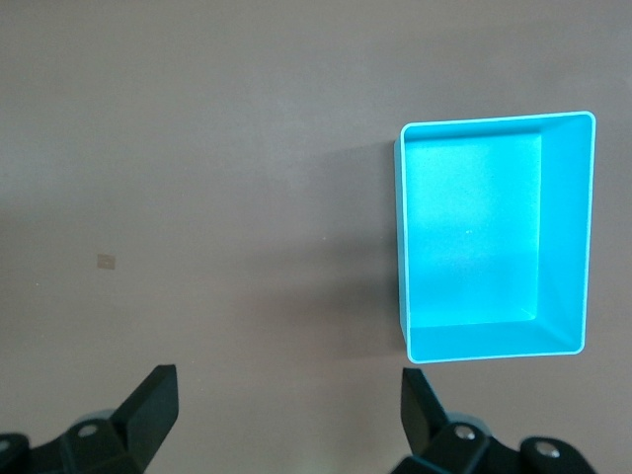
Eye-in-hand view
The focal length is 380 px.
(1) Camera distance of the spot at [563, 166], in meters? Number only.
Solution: 0.507
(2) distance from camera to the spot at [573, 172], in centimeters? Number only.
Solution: 48.8
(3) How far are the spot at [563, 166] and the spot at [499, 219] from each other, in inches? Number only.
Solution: 4.3
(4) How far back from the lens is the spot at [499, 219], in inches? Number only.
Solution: 22.5
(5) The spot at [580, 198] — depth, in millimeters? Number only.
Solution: 479
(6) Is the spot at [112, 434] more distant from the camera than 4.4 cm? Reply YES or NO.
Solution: YES.
